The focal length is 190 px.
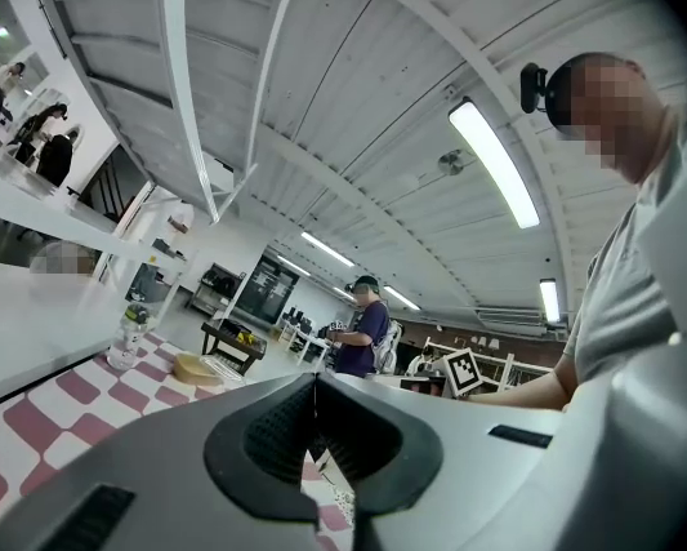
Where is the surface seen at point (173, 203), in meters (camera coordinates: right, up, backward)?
(-1.336, 0.601, -1.166)

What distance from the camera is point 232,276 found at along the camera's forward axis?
14.047 feet

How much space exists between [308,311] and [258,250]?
6.644ft

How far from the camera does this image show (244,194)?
11.844 feet

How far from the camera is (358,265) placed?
4.938 metres

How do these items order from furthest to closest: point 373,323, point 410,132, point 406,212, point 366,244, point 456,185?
1. point 366,244
2. point 406,212
3. point 456,185
4. point 410,132
5. point 373,323

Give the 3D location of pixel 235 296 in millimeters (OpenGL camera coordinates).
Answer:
(-2635, -502, -4300)

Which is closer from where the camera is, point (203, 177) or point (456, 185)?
point (203, 177)

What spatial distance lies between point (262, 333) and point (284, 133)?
4.089m

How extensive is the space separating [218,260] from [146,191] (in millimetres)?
3673

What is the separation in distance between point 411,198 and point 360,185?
68.4 centimetres

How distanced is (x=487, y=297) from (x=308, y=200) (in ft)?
12.936

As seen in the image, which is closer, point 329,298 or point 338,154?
point 338,154

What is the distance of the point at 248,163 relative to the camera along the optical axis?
45.09 inches

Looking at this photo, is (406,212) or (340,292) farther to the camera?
(340,292)

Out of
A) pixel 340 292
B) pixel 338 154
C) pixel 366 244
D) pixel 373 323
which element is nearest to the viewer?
pixel 373 323

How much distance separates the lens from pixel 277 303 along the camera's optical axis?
4504 millimetres

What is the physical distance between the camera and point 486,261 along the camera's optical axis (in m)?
2.708

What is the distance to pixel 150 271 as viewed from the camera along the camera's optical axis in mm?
1737

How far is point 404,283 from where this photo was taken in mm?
4799

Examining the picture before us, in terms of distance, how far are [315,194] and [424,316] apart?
163.33 inches

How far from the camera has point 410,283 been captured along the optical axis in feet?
15.194

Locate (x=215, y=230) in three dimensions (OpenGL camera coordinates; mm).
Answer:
(-3161, 1170, -4207)
